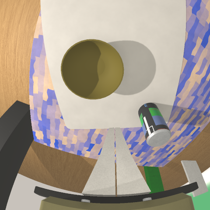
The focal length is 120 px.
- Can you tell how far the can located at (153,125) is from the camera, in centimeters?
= 26.3
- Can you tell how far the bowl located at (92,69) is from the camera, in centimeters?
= 29.0
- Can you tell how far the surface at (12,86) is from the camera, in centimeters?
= 114.6
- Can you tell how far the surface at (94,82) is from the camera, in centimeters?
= 30.6
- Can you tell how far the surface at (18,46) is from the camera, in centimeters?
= 88.9
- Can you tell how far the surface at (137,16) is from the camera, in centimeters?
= 21.4
